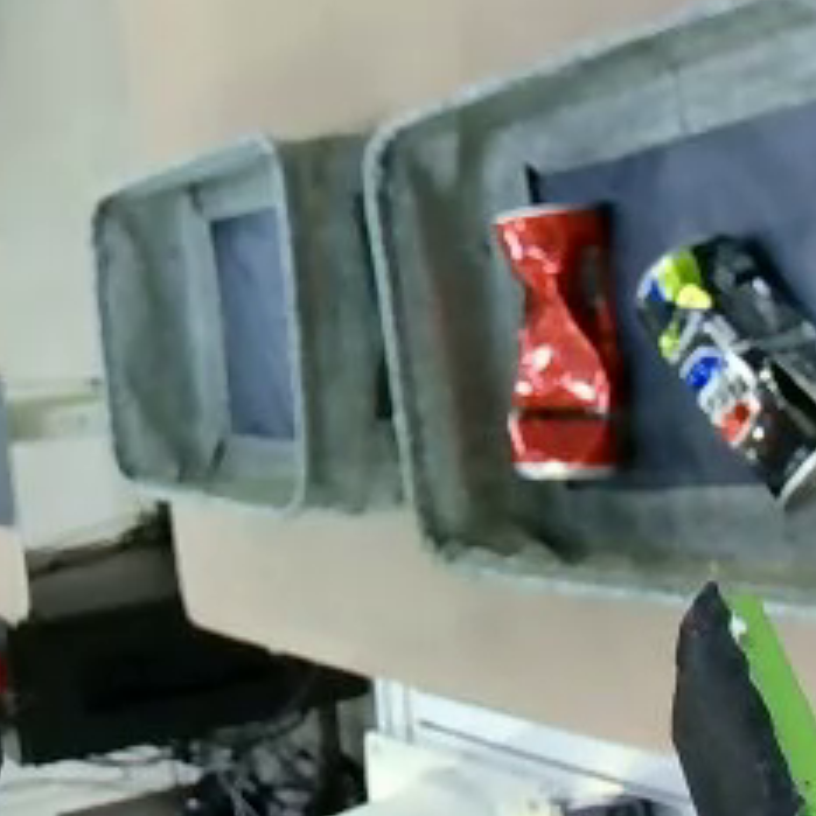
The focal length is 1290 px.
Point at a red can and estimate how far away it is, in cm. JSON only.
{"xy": [555, 246], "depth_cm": 56.9}
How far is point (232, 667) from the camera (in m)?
2.09
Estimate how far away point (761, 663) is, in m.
0.11
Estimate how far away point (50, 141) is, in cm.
380.4
